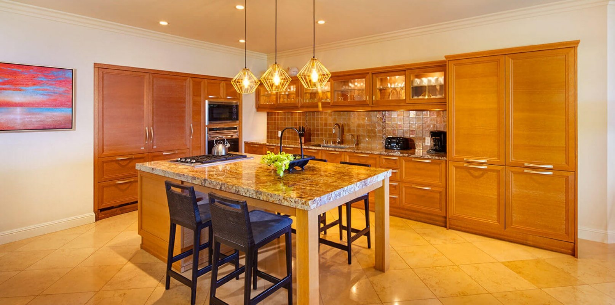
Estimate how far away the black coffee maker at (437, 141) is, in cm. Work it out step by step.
Opposite edges: (438, 130), (438, 152)
Physical size ≈ 29.4 cm
Size in the image = 152 - 130 = 22 px
Focal length ≈ 320 px
Distance from the camera = focal length × physical size / size in the image = 320 × 29.4 / 22 = 427.6 cm
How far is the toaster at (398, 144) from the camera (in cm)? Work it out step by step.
Opposite edges: (384, 143), (410, 144)
Physical size ≈ 37.5 cm
Size in the image = √((410 - 384)² + (144 - 143)²) = 26 px
Distance from the camera = focal length × physical size / size in the image = 320 × 37.5 / 26 = 461.5 cm
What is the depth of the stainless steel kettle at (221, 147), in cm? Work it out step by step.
Opposite edges: (220, 136), (220, 155)
Physical size ≈ 22.0 cm
Size in the image = 155 - 136 = 19 px
Distance from the camera = focal length × physical size / size in the image = 320 × 22.0 / 19 = 370.5 cm
